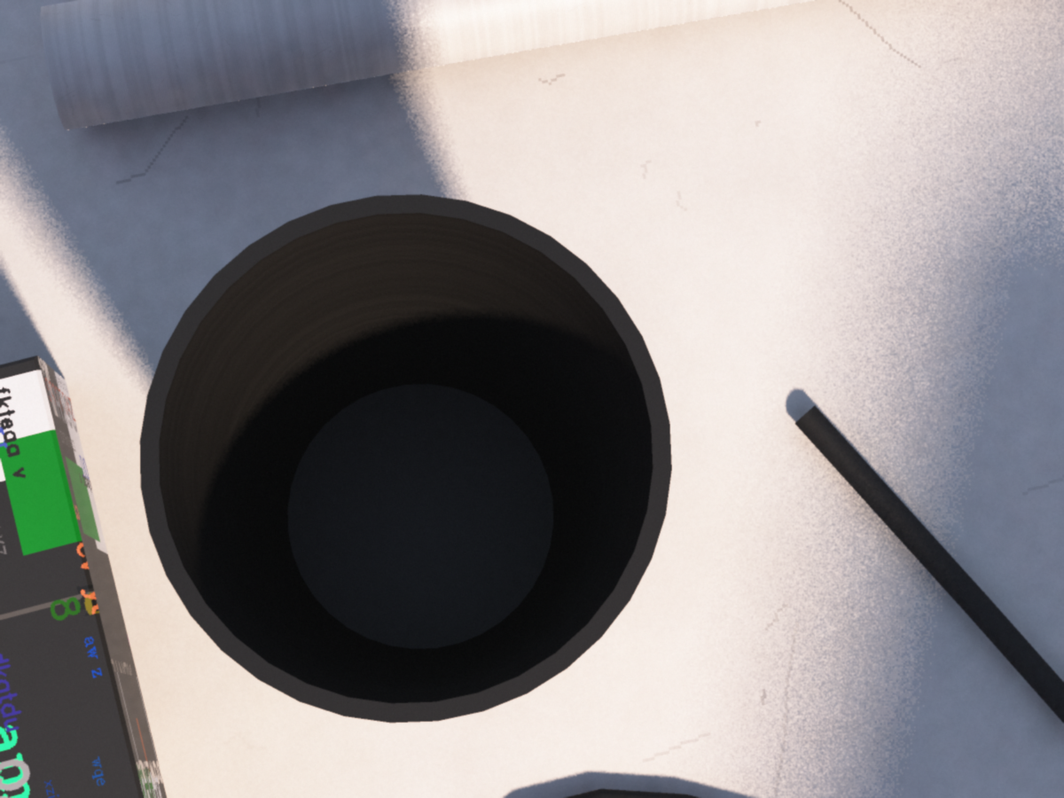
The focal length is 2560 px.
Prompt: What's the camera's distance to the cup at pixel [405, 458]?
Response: ~50.5 centimetres

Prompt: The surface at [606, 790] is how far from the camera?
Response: ~49.7 centimetres

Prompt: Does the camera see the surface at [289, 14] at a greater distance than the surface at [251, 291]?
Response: Yes

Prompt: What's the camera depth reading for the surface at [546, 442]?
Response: ~49.3 centimetres

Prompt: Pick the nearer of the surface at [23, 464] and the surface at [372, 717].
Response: The surface at [372, 717]

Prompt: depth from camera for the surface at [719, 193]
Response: ~51.8 centimetres

